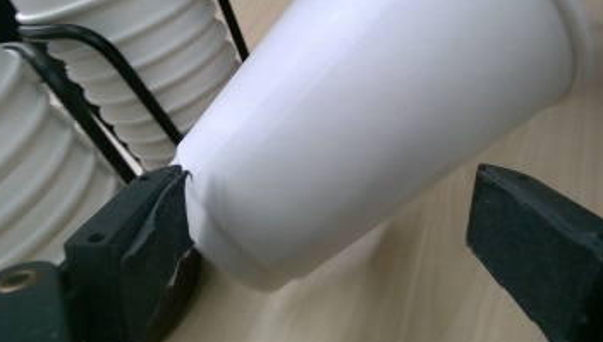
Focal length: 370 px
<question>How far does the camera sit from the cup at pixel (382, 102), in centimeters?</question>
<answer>11.3 cm.</answer>
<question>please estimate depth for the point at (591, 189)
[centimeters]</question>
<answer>18.1 cm.</answer>
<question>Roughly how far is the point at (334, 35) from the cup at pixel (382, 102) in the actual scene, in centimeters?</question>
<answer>2.5 cm.</answer>
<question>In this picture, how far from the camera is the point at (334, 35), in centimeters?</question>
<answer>11.0 cm.</answer>
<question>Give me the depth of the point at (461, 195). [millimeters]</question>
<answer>198 mm.</answer>
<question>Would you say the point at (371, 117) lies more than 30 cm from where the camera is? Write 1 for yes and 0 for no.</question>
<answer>0</answer>
